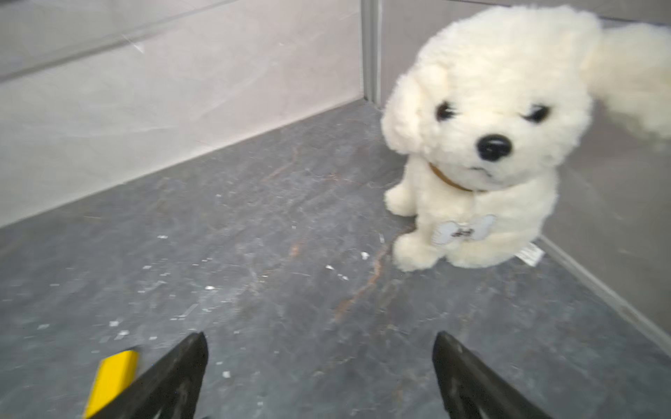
Give me the range from the camera to the point at (139, 185). Measure in millimeters. Answer in JSON.
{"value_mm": 520}
Give an estimate of the distance between the point at (351, 383) and the point at (139, 185). Measure in millimeters. Answer in JSON.
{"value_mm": 563}
How far away from the viewer does the point at (161, 171) sit? Measure in millimeters. Answer in JSON.
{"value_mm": 541}
the depth at the point at (374, 323)? Measure in millimeters. Answer in JSON.
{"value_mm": 254}
Guess how far the point at (505, 193) is from the lens. Measure in millimeters. Answer in JSON.
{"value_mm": 203}
Please tell me the depth of the point at (178, 14) as seen from the camera. Measure in millimeters. Answer in JSON.
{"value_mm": 404}
Estimate the distance that separates the point at (236, 320) and the point at (161, 171). Measure in millimeters. Answer in JSON.
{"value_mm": 427}
Seen from the camera, which is farther off, the point at (236, 320) or the point at (351, 383)? Answer in JSON.
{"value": "point at (236, 320)"}
